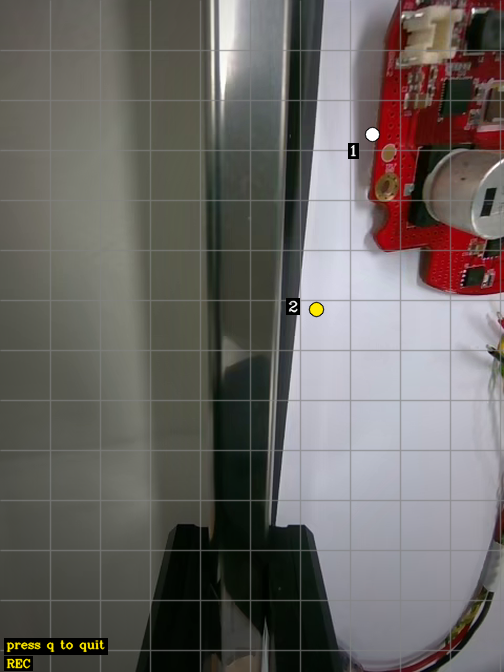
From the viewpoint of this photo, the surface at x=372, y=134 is 0.13 meters away.
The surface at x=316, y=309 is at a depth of 0.14 meters.
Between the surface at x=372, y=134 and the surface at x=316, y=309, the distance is 0.06 meters.
